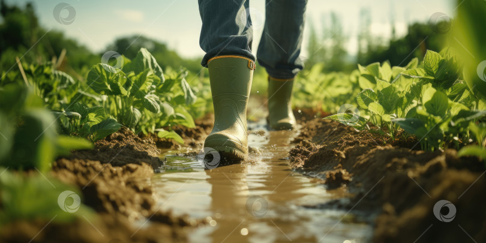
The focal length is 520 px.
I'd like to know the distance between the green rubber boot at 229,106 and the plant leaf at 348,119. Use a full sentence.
A straight line from the green rubber boot at 229,106 to the plant leaf at 348,119 would be 294 mm long.

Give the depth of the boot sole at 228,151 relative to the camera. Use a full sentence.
The camera is separated from the boot sole at 228,151 by 1165 mm.

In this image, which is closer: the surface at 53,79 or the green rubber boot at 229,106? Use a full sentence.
Between the green rubber boot at 229,106 and the surface at 53,79, the nearer to the camera turns out to be the green rubber boot at 229,106.

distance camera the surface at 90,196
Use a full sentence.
The distance from the camera to the surface at 90,196 is 810 mm.

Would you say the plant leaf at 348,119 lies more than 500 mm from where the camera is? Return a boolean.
True

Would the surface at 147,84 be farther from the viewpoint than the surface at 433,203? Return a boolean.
True

